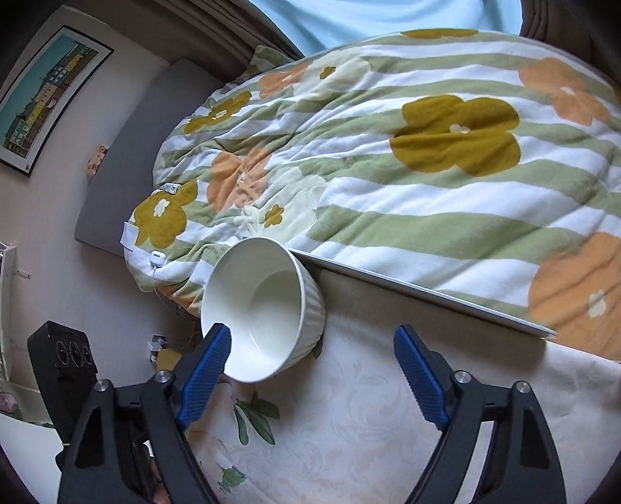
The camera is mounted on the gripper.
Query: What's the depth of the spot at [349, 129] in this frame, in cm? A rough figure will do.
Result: 48cm
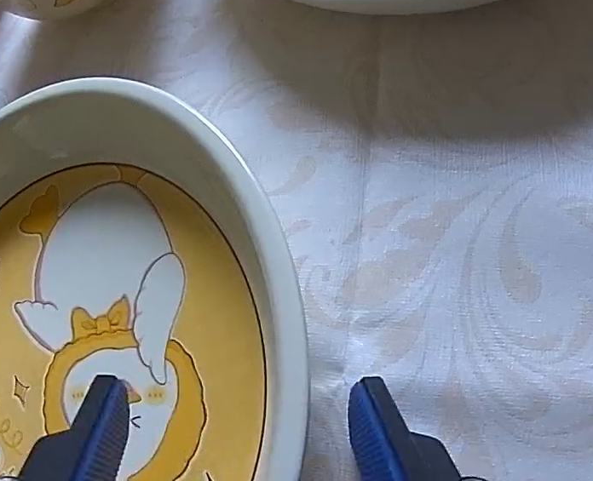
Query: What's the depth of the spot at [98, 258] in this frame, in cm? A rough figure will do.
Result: 17cm
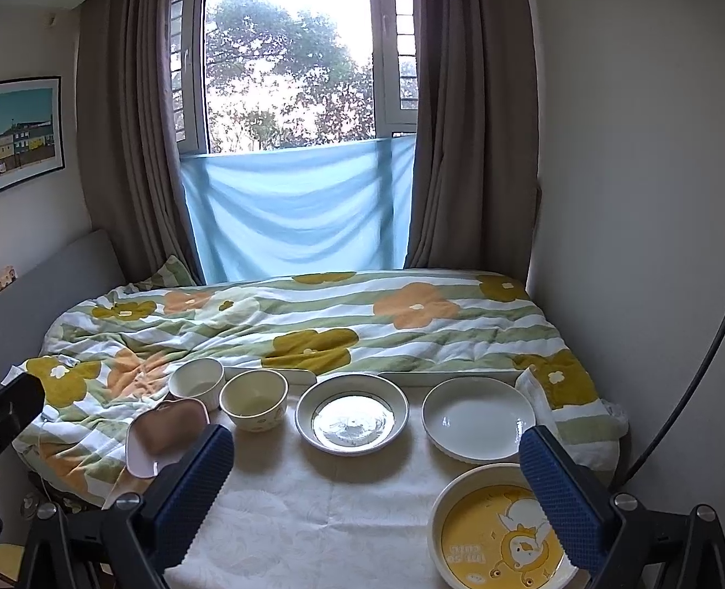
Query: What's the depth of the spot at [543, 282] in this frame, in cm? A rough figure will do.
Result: 134cm
